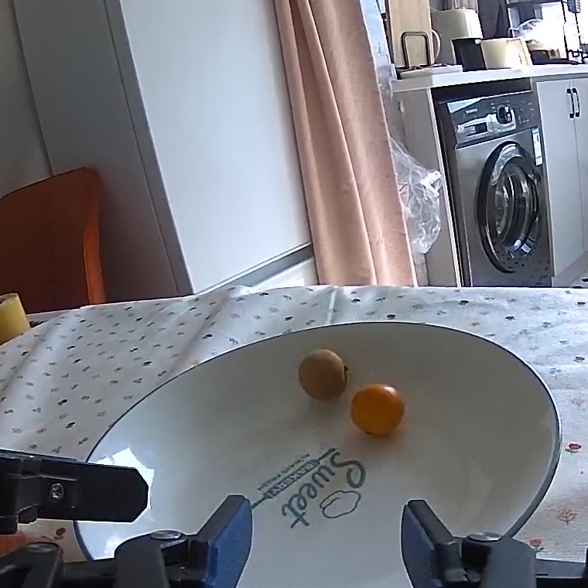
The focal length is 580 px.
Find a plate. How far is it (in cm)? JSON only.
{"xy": [531, 471], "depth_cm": 19.7}
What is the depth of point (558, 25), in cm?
214.1
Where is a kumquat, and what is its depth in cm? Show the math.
Location: (376, 408)
Opposite edges: (351, 403), (403, 416)
Size in pixels = sqrt((403 - 351)^2 + (416 - 403)^2) = 54 px
Actual size ≈ 2.6 cm
Depth = focal length * actual size / size in pixels = 580 * 2.6 / 54 = 27.9 cm
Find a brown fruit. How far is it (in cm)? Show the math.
Location: (323, 372)
Opposite edges: (304, 356), (341, 393)
Size in pixels = sqrt((341 - 304)^2 + (393 - 356)^2) = 52 px
Actual size ≈ 2.8 cm
Depth = focal length * actual size / size in pixels = 580 * 2.8 / 52 = 31.2 cm
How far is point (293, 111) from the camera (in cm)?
115.5
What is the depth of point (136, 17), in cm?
86.3
